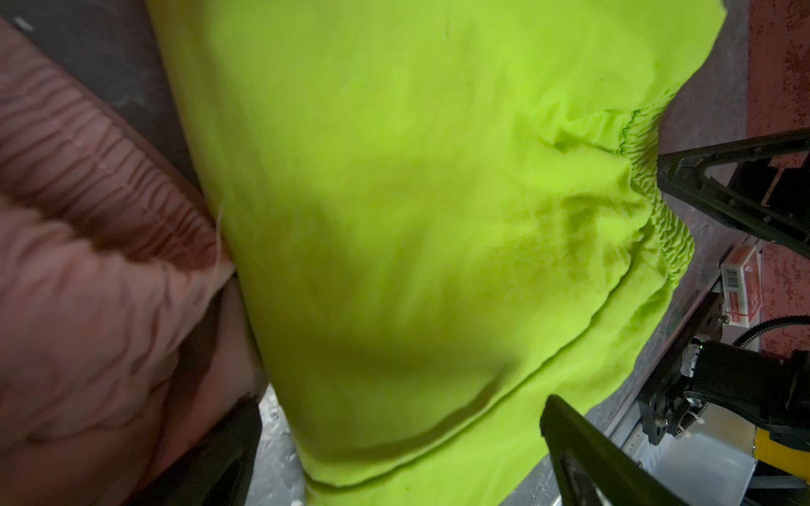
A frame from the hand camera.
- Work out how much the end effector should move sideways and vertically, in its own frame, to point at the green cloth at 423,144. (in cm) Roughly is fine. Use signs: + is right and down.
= (1, -7)
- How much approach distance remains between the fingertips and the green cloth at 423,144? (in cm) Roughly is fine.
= 4
